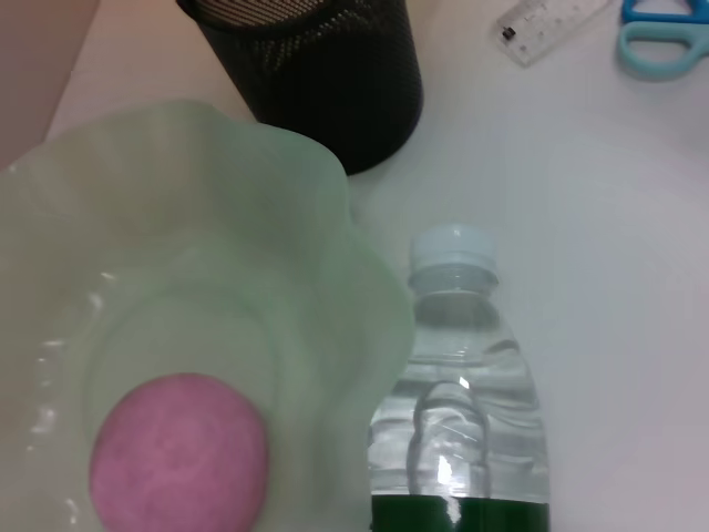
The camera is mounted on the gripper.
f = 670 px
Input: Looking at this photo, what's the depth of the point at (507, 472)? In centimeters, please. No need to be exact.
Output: 22 centimeters
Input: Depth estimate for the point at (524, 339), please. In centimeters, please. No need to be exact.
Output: 27 centimeters
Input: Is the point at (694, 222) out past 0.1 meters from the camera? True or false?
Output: true
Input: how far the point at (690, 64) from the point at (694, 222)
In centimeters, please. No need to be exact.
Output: 7 centimeters
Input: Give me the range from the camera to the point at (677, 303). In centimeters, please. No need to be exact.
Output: 26 centimeters
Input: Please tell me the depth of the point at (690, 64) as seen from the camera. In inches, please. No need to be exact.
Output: 11 inches
